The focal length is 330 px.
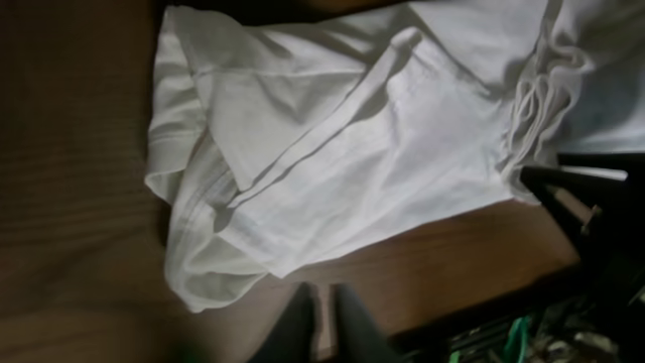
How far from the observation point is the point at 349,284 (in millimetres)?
292

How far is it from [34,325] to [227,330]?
126 millimetres

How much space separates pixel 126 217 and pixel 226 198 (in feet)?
0.237

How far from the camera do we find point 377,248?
0.283 metres

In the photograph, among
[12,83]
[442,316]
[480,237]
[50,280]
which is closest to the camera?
[12,83]

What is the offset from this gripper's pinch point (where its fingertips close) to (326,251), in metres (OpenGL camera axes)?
(0.002, -0.010, -0.112)

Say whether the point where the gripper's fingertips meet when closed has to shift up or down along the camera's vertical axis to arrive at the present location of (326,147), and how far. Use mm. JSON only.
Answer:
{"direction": "up", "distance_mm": 52}

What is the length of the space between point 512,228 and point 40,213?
38.7cm

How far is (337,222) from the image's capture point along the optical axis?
0.195m

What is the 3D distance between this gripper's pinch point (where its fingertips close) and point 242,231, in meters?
0.096

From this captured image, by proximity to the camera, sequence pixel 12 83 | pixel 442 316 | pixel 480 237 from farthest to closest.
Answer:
1. pixel 442 316
2. pixel 480 237
3. pixel 12 83

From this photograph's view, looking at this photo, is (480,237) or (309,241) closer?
(309,241)

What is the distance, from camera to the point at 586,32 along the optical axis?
9.52 inches

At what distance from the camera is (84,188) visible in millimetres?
184

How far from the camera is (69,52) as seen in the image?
0.509 feet

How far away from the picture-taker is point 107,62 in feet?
0.530

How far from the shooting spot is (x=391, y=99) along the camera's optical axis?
177mm

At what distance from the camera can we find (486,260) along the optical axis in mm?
346

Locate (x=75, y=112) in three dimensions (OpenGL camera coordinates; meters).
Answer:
(-0.129, 0.036, -0.167)

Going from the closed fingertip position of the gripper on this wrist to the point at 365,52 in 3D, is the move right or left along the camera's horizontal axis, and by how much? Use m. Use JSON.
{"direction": "right", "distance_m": 0.023}

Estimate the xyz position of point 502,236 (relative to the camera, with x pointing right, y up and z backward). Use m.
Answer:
(0.183, -0.056, -0.337)

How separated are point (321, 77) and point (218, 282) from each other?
14.3 cm

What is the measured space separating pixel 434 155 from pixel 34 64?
0.216 m

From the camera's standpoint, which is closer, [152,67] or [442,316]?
[152,67]

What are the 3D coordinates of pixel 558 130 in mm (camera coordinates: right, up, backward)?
(179, 40, -248)

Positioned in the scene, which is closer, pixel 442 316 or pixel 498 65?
pixel 498 65

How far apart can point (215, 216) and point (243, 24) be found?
10.5 cm
